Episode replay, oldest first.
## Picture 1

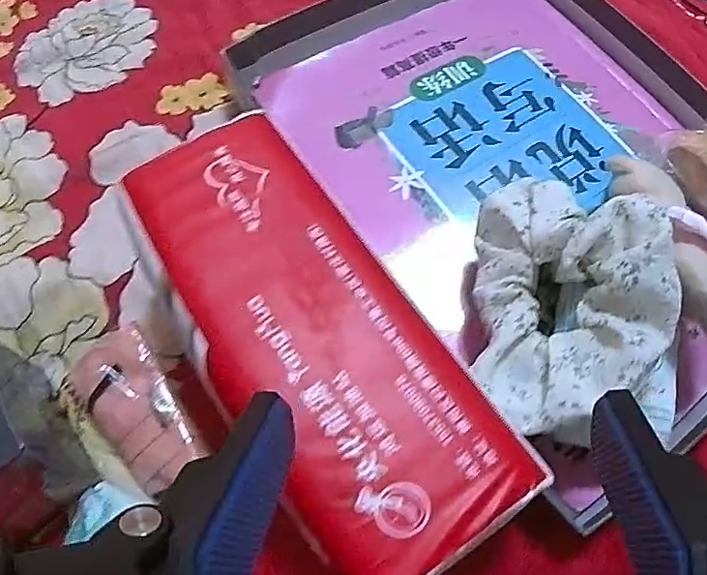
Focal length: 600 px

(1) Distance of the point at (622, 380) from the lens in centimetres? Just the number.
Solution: 18.6
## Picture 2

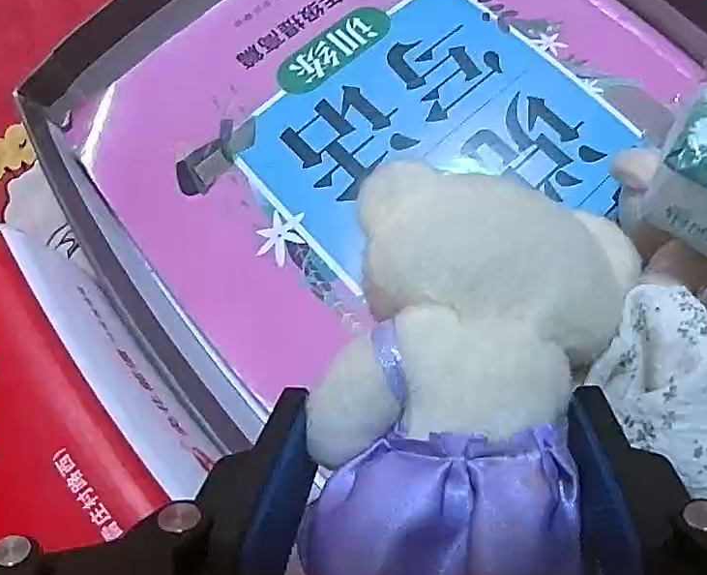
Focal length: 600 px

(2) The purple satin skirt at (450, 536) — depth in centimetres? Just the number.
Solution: 8.5
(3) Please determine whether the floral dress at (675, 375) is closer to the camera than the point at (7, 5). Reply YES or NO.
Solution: YES.
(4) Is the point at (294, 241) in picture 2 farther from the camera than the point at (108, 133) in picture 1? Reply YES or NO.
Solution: NO.
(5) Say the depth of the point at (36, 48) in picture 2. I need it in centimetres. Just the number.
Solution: 24.8
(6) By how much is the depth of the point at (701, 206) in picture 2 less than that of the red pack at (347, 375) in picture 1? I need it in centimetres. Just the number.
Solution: 6.6
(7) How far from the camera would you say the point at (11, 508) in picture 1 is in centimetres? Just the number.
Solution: 21.9
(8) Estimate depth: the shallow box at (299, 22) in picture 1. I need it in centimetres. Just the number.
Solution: 32.0
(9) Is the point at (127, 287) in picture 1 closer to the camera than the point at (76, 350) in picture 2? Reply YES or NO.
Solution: NO.
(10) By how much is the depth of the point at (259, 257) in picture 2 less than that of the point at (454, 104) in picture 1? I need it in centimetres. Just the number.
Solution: 12.1
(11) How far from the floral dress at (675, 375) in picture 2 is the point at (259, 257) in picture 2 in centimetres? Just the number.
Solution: 13.7
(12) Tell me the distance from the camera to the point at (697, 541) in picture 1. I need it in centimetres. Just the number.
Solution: 6.9
